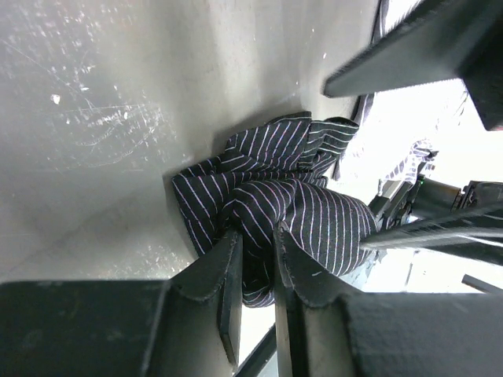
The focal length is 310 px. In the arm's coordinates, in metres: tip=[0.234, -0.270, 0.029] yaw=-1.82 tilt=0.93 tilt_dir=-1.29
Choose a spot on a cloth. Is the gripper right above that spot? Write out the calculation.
Cloth: at (266, 181)
Going straight down, the gripper lands at: (227, 214)
Error right in the image ≈ 0.006 m
Error up in the image ≈ 0.023 m
Image right, in the arm's axes = (cos(yaw), sin(yaw)) = (cos(-1.82), sin(-1.82)) = (-0.247, -0.969)
Image up, in the arm's axes = (-sin(yaw), cos(yaw)) = (0.969, -0.247)
Move = error right × image right + error up × image up = 0.006 × (-0.247, -0.969) + 0.023 × (0.969, -0.247) = (0.021, -0.011) m
Goal = tip + move = (0.234, -0.270) + (0.021, -0.011) = (0.255, -0.281) m
Length of the move = √(0.021² + (-0.011)²) = 0.024 m
Lined up (within 0.02 m)? 0.024 ≥ 0.02, so no
